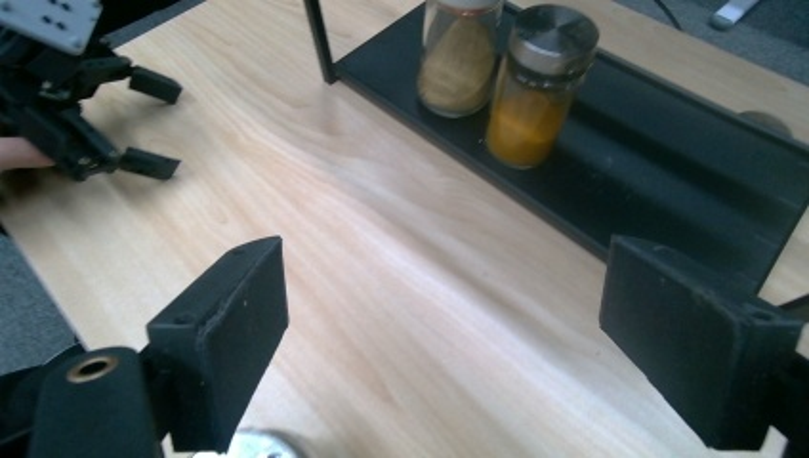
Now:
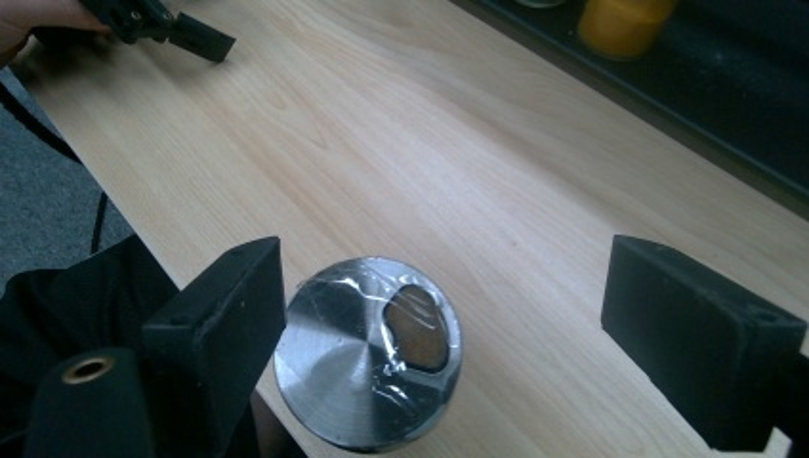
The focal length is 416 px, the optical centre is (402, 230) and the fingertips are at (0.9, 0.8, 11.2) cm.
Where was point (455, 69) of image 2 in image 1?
[378, 177]
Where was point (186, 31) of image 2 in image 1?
[133, 161]
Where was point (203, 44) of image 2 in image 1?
[150, 170]
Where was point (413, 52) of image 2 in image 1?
[342, 161]
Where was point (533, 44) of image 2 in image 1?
[448, 151]
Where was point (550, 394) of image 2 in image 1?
out of view
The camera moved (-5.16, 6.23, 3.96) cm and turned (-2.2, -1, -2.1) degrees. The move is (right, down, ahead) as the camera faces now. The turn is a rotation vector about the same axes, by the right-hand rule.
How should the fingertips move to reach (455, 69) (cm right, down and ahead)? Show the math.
In image 1: (378, 177)
Lens distortion: small
Corrected for the turn = (378, 177) rotated by (2.2, 1, 2.1) degrees = (387, 160)
Disparity in y = 160 - 69 = 91 px
Pixels from centre = 160 - 230 = -70 px
Depth = (focal length · move down - pixels from centre · move ahead) / disparity = (416 · 6.23 - (-70) · 3.96) / 91 = (2591.68 - (-277.2)) / 91 = 2868.88 / 91 = 31.5 cm
Right of the camera = (x - centre x) · depth / focal length = (455 - 402) · 31.5 / 416 = 4.0 cm
Down from the camera = (y - centre y) · depth / focal length = (69 - 230) · 31.5 / 416 = -12.2 cm
From the fingertips = (right, down, depth) - fingertips = (4.0, -12.2, 31.5) - (0.9, 0.8, 11.2) = (3.1, -13.0, 20.3) cm
If I closed now, would that point be between the fingertips? no
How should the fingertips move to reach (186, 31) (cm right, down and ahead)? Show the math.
In image 1: (133, 161)
Lens distortion: small
Corrected for the turn = (133, 161) rotated by (2.2, 1, 2.1) degrees = (144, 136)
Disparity in y = 136 - 31 = 105 px
Pixels from centre = 136 - 230 = -94 px
Depth = (focal length · move down - pixels from centre · move ahead) / disparity = (416 · 6.23 - (-94) · 3.96) / 105 = (2591.68 - (-372.24)) / 105 = 2963.92 / 105 = 28.2 cm
Right of the camera ≈ -14.9 cm
Down from the camera ≈ -13.7 cm
From the fingertips = (right, down, depth) - fingertips = (-14.9, -13.7, 28.2) - (0.9, 0.8, 11.2) = (-15.8, -14.5, 17.0) cm
If I closed now, would that point be between the fingertips? no
